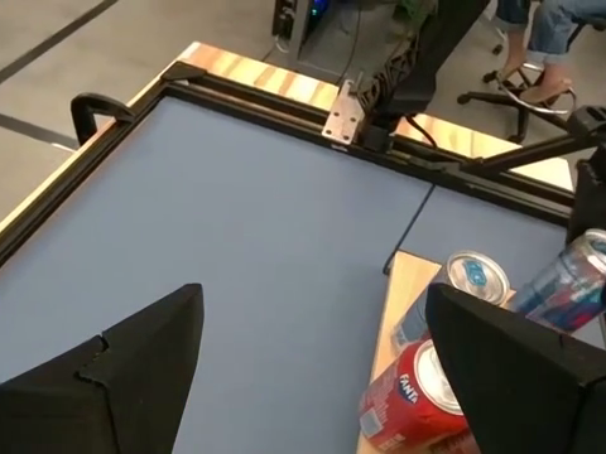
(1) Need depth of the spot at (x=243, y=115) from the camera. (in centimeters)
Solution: 70.4 cm
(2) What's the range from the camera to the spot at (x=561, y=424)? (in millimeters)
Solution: 65 mm
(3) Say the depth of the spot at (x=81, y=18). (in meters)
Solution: 2.243 m
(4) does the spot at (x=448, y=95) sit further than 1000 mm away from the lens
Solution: yes
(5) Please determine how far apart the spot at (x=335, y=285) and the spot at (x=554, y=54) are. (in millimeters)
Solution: 2185 mm
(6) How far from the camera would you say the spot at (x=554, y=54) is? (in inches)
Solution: 82.7 in
